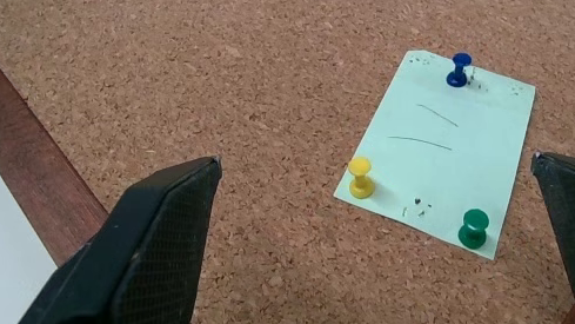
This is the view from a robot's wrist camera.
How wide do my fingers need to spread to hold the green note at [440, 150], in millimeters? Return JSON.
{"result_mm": 50}
